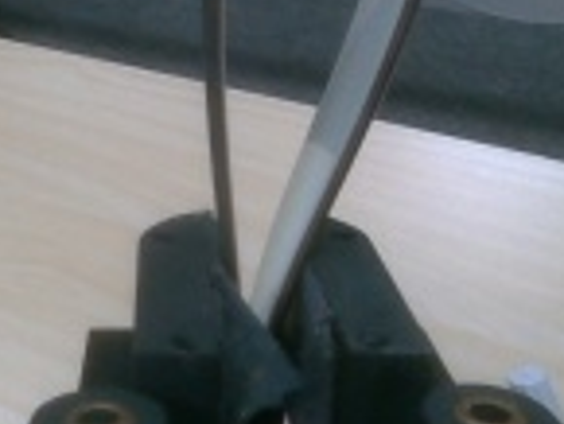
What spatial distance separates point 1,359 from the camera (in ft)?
1.211

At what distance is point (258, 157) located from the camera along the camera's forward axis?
0.455m

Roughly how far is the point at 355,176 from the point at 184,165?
0.296 ft

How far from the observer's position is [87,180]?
445mm

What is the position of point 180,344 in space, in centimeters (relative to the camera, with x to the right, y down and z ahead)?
(-1.0, 1.2, 7.9)

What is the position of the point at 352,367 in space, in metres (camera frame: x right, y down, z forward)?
(0.006, 0.014, 0.078)

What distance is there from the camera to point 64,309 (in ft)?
1.272

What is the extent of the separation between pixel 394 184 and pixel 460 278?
0.212ft

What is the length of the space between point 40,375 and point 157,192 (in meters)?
0.119

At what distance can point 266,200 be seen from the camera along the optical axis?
1.421 feet

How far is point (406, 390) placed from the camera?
78mm

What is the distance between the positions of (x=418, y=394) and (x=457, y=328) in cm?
30.8

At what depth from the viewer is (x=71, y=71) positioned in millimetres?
513

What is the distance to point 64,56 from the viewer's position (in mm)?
525

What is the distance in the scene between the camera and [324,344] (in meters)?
0.081

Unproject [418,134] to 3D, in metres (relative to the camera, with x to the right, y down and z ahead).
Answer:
(0.070, -0.041, 0.465)

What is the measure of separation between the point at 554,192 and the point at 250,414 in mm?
370

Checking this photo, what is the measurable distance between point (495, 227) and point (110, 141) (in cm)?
20.7
